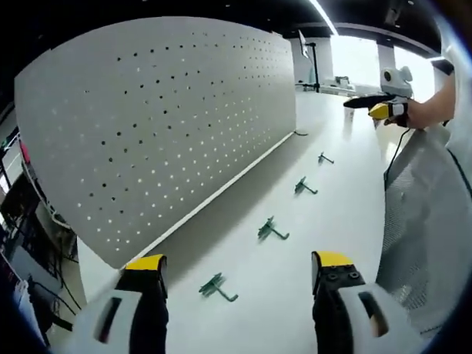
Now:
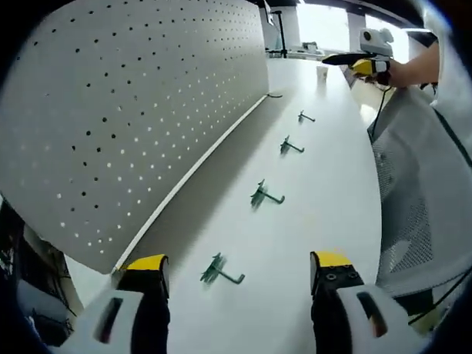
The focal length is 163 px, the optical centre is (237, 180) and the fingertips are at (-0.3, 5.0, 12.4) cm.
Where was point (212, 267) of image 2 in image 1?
[212, 283]
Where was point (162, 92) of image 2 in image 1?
[191, 111]
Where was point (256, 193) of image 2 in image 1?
[264, 227]
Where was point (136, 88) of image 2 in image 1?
[167, 104]
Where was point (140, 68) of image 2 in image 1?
[173, 86]
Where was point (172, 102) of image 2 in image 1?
[199, 126]
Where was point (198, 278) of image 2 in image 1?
[197, 290]
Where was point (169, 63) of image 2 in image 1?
[199, 85]
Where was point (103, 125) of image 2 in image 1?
[133, 130]
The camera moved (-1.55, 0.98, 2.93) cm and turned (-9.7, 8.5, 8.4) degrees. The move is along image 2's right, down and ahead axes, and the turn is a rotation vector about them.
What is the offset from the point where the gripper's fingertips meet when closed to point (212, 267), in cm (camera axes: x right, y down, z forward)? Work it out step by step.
Match in image 1: (212, 283)
Lens distortion: too large to triangulate
Depth by eye ≈ 18.2 cm
Right of the camera ≈ -3.1 cm
Down from the camera ≈ 10.9 cm
From the fingertips = (right, down, depth) − fingertips = (-3.1, 10.9, 18.2) − (-0.3, 5.0, 12.4) = (-2.8, 5.9, 5.8) cm
If I closed now, would that point be between the fingertips? no
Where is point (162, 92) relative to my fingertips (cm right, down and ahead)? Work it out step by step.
Match in image 1: (191, 111)
Lens distortion: too large to triangulate
Depth by eye ≈ 19.8 cm
Right of the camera ≈ -11.1 cm
Down from the camera ≈ -12.9 cm
From the fingertips = (right, down, depth) − fingertips = (-11.1, -12.9, 19.8) − (-0.3, 5.0, 12.4) = (-10.8, -17.9, 7.4) cm
If I closed now, would that point be between the fingertips? no
